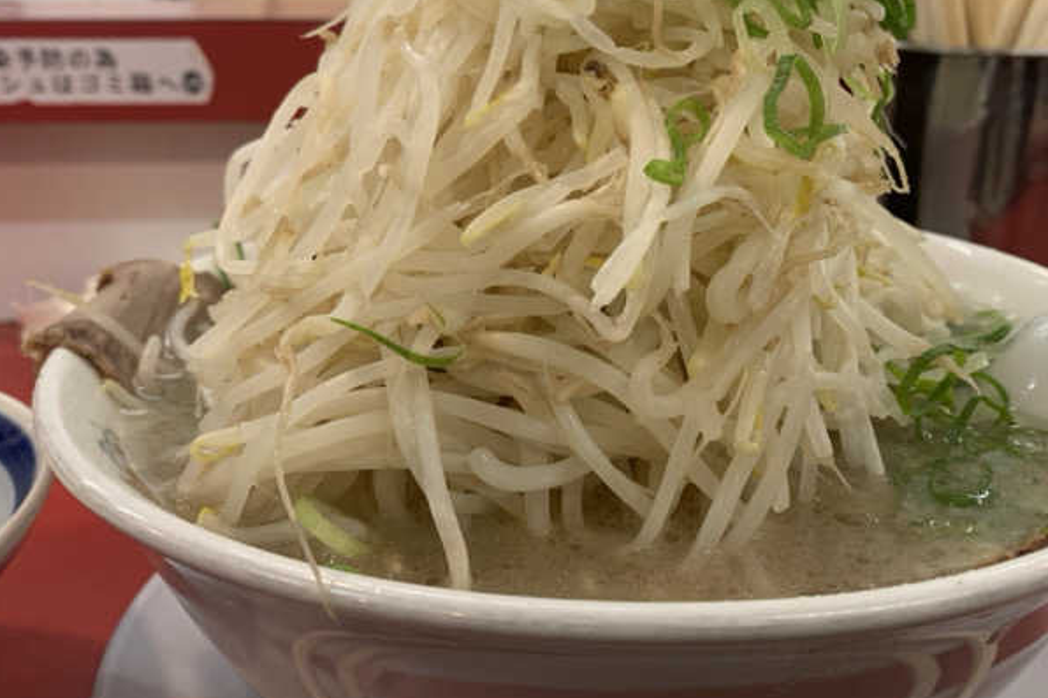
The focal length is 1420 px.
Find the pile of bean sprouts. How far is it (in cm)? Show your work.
Location: (556, 252)
Edges: (187, 368), (888, 141)
Size in pixels = sqrt((888 - 187)^2 + (368 - 141)^2) = 737 px
Real size: about 12.2 cm
Depth = focal length * real size / size in pixels = 1420 * 12.2 / 737 = 23.5 cm
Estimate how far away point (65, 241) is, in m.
0.540
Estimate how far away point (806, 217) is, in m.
0.232
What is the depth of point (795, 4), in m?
0.239
